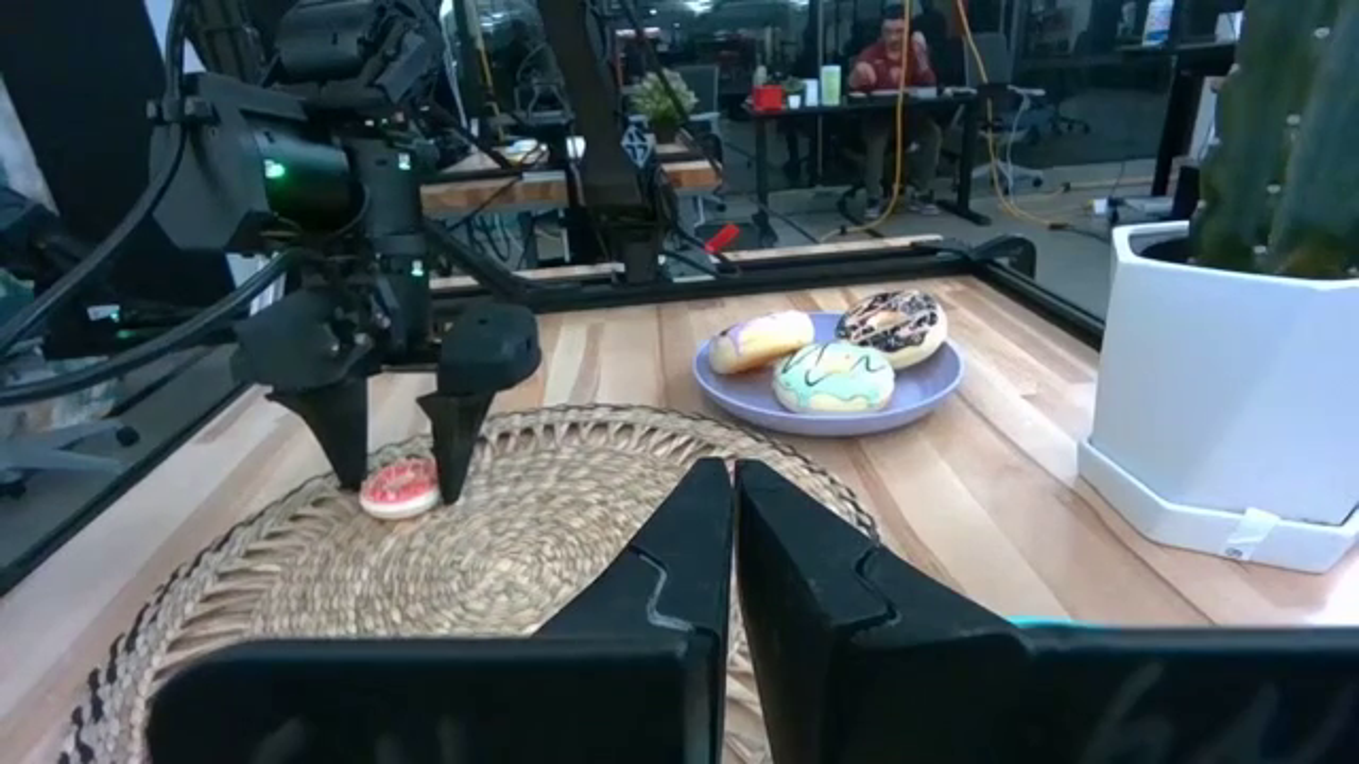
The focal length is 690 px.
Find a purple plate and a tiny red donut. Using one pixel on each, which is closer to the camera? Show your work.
Purple plate: pixel (744, 391), depth ~ 51.5 cm
Tiny red donut: pixel (398, 495), depth ~ 39.6 cm
Compare the depths: 39.6 < 51.5
Closer to the camera: tiny red donut
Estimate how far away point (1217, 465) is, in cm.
31.6
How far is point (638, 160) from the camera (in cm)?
67.5
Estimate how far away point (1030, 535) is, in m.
0.354
